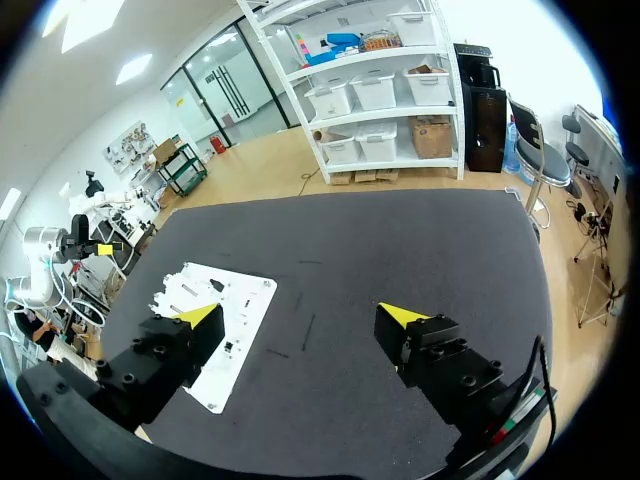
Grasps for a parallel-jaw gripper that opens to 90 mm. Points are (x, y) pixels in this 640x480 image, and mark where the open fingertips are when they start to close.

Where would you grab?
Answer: [[228, 362], [240, 338]]

